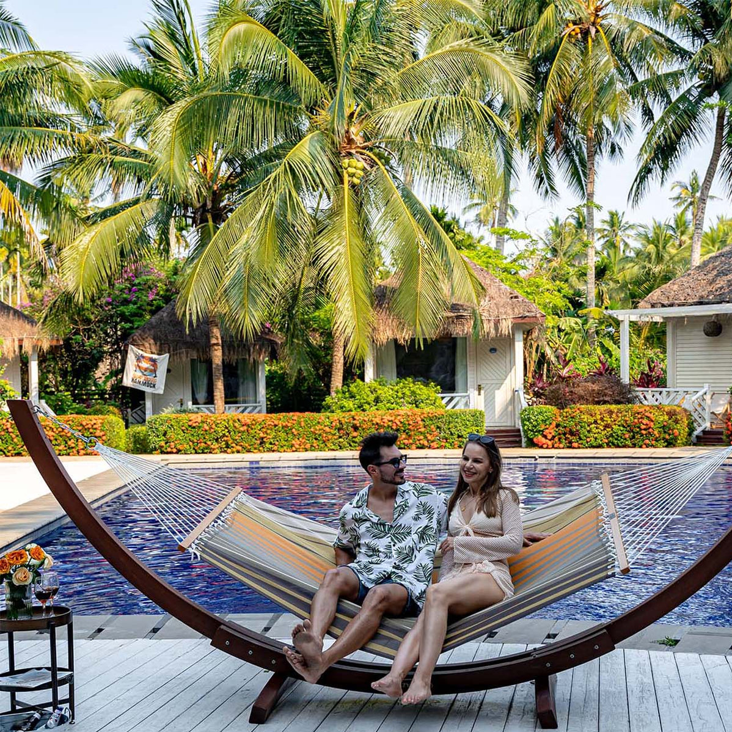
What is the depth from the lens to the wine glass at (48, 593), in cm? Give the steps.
Edges: (44, 571), (44, 610)
Physical span across the line of sight ≈ 15.6 cm
Span in the image = 610 - 571 = 39 px
Focal length ≈ 980 px
Depth = focal length × physical span / span in the image = 980 × 15.6 / 39 = 392.0 cm
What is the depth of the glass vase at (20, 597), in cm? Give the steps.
Edges: (11, 580), (11, 618)
Physical span across the line of sight ≈ 14.7 cm
Span in the image = 618 - 580 = 38 px
Depth = focal length × physical span / span in the image = 980 × 14.7 / 38 = 379.1 cm
